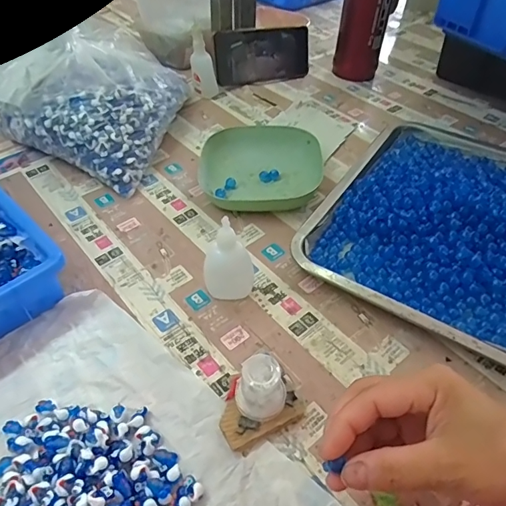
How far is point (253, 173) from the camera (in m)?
0.53
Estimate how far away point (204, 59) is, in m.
0.64
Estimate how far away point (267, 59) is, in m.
0.70
